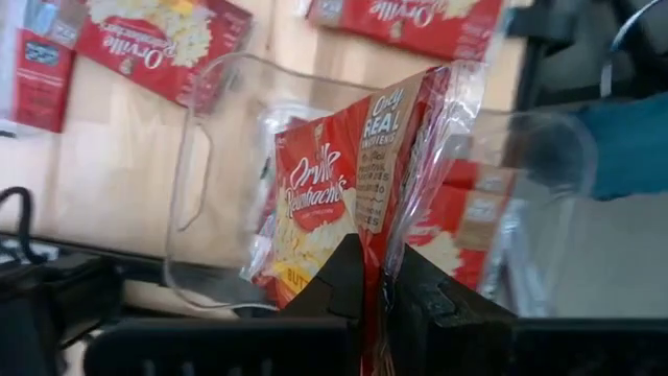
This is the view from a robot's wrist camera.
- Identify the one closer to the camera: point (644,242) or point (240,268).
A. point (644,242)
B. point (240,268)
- B. point (240,268)
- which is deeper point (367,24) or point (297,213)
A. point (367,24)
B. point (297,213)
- A. point (367,24)
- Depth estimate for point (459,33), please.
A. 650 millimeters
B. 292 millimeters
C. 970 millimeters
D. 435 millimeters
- B. 292 millimeters
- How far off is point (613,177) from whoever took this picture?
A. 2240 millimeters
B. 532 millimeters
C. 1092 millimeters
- B. 532 millimeters
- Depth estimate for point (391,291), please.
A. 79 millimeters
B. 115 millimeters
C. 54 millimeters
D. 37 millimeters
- A. 79 millimeters
